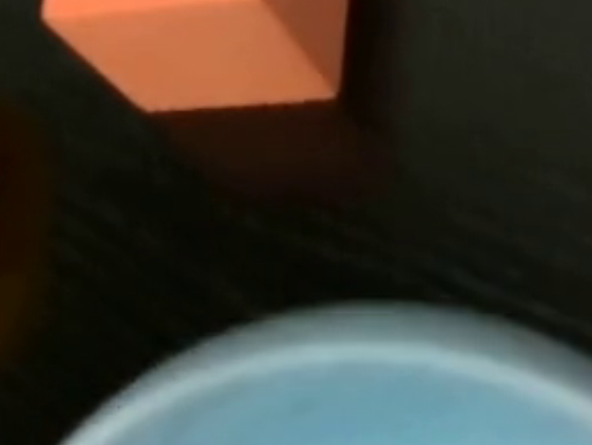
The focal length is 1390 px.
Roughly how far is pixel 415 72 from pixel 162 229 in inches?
1.98

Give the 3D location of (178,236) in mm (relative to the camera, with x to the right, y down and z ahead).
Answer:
(-20, 2, 237)

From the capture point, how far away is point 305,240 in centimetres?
23.0

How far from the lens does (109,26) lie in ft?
0.71

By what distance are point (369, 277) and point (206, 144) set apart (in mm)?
39

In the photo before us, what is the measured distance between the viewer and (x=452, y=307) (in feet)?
0.72

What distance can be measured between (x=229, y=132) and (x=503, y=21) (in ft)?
0.16

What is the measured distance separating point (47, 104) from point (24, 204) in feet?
0.06

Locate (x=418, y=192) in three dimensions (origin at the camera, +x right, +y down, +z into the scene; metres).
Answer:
(0.020, -0.005, 0.226)

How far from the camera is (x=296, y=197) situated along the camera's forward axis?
0.762 ft

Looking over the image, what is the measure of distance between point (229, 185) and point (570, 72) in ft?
0.19

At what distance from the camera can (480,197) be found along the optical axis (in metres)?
0.22

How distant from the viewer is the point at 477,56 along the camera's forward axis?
0.751 ft

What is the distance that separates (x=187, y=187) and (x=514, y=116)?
56 mm

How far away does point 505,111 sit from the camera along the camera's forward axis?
8.85 inches

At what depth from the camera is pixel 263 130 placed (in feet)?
0.78

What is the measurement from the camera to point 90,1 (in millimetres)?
213

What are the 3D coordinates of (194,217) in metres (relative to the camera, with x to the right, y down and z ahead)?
(-0.017, -0.001, 0.237)
